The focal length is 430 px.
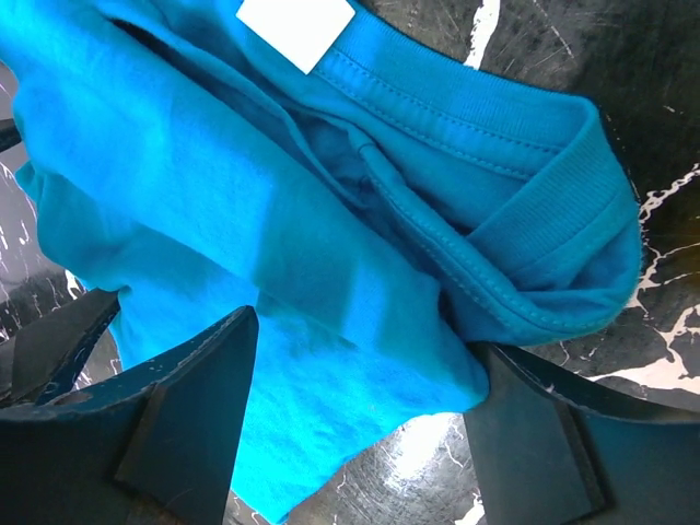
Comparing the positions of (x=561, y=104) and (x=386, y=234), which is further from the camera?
(x=386, y=234)

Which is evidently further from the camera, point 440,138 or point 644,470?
point 440,138

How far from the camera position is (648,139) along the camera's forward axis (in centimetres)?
10.2

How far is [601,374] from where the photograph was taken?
133 mm

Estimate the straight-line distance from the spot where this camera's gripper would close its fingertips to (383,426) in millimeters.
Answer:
39

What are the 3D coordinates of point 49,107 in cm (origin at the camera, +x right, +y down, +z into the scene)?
(-10.2, -5.3, 14.1)

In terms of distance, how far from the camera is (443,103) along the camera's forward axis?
0.375 feet

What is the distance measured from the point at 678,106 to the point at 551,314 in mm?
55

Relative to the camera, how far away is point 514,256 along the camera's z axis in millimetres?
109

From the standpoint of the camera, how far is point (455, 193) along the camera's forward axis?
0.386 ft

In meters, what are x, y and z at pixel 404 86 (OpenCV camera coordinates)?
(0.014, -0.049, 0.117)

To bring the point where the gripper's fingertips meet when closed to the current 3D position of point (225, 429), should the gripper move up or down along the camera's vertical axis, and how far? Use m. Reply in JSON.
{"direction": "down", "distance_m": 0.025}

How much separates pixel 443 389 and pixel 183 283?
104 millimetres

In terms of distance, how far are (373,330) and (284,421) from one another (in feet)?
0.276

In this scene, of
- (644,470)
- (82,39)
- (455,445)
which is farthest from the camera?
(455,445)

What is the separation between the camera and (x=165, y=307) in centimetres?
17.3

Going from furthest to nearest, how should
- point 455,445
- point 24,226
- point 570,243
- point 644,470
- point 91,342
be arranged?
point 24,226, point 91,342, point 455,445, point 570,243, point 644,470

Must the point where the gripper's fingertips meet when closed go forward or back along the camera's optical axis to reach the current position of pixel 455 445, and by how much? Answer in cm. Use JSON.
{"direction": "forward", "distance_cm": 2.9}

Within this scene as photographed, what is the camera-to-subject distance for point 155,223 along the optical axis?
0.130 m

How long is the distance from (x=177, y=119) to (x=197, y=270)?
0.195 feet

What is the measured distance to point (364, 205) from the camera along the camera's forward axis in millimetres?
129

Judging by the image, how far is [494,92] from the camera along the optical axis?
109 mm

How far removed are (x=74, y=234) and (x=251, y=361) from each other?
0.341 feet

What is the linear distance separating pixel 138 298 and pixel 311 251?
104 mm

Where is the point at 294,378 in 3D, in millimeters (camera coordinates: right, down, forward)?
(-22, 41, 159)

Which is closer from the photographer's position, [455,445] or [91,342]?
[455,445]

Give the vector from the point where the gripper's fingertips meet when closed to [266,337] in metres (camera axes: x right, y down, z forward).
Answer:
(-0.030, 0.006, 0.008)
